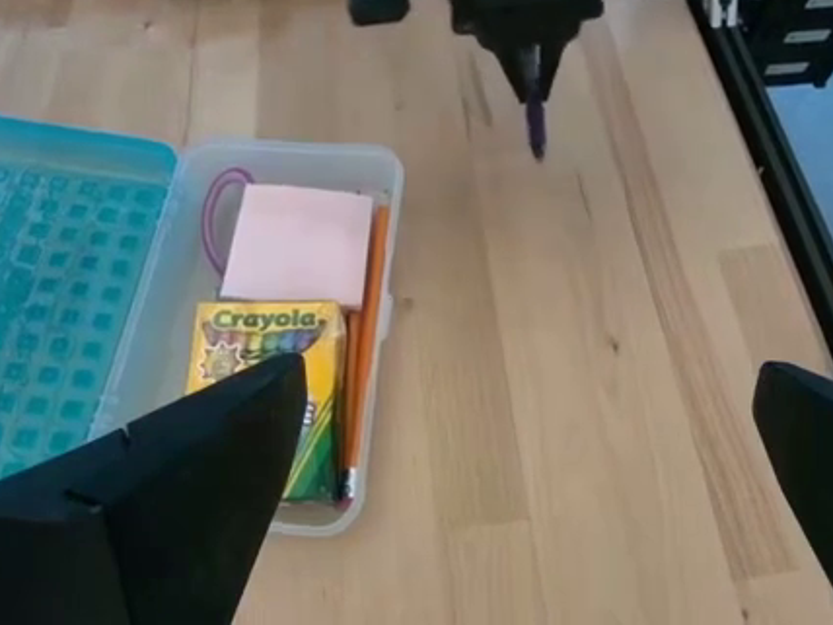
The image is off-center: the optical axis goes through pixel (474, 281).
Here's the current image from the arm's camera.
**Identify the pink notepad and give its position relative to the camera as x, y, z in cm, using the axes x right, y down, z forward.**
(-9.7, -1.5, 34.8)

